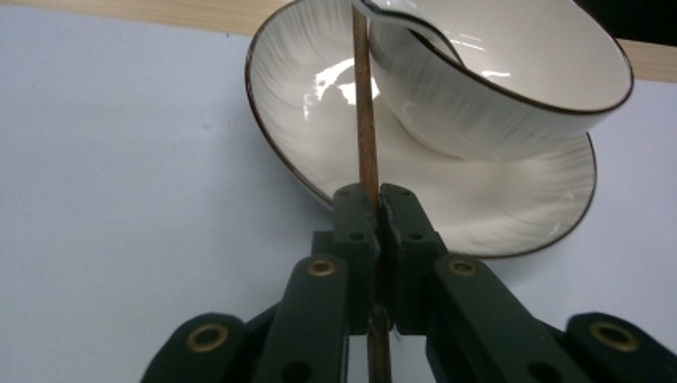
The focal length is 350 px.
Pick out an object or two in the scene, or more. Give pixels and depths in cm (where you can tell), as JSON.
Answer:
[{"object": "brown chopstick", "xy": [366, 120], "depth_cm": 11.9}, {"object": "white plate", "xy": [296, 102], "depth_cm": 18.1}, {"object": "white bowl", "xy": [511, 88]}]

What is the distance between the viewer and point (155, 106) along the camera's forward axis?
0.171 m

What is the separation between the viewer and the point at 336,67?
0.204 m

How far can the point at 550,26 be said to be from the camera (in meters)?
0.176

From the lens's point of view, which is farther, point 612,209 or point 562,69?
point 612,209

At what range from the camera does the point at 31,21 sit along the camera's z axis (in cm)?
18.1

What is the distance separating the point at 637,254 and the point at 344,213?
7.62 inches

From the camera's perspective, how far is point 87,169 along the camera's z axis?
0.145m

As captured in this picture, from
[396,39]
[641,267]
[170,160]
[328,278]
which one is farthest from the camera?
[641,267]

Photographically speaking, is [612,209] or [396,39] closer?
[396,39]

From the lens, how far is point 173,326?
0.121 m

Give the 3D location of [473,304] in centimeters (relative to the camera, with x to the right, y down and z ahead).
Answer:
(2.3, 1.9, 6.0)

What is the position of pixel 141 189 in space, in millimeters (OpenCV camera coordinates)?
(-83, -1, 146)

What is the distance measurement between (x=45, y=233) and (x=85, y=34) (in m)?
0.118

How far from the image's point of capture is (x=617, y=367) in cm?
4.9

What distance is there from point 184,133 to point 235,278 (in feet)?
0.253

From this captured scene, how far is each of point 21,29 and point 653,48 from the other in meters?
0.579

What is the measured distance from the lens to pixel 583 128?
5.16 inches
